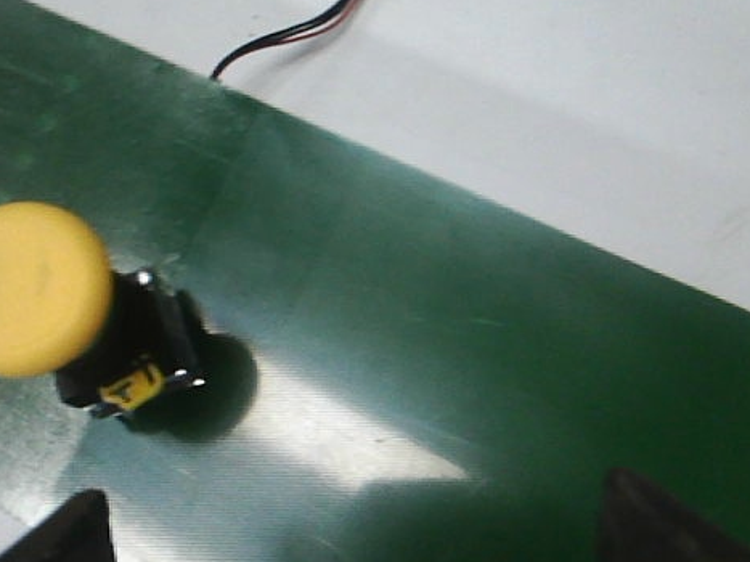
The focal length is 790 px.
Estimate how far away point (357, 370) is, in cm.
22.5
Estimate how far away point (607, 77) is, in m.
0.315
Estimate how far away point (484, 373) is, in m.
0.222
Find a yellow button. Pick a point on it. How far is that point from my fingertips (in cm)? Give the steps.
Where the fingertips would meet: at (368, 544), depth ≈ 11.7 cm
Yellow button: at (23, 281), depth ≈ 15.2 cm
Forward = object depth - fingertip depth = 15.2 - 11.7 = 3.5 cm
Right of the fingertips ≈ -6.5 cm
Down from the fingertips ≈ -4.1 cm
Distance = sqrt(forward^2 + right^2 + down^2) = sqrt(3.5^2 + (-6.5)^2 + (-4.1)^2) = 8.4 cm
